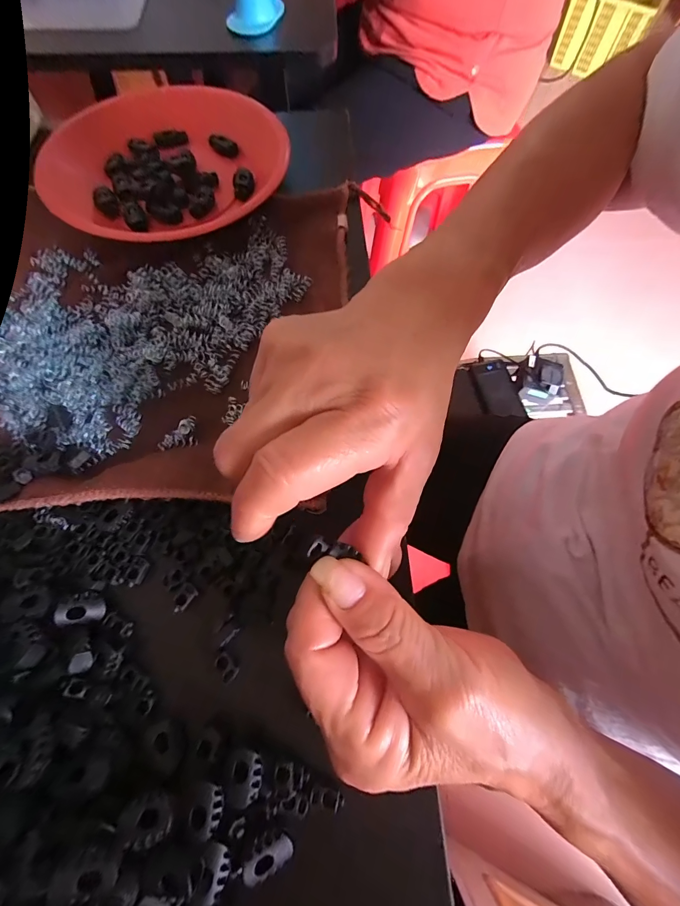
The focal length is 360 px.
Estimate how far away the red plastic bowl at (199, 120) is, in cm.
31.9
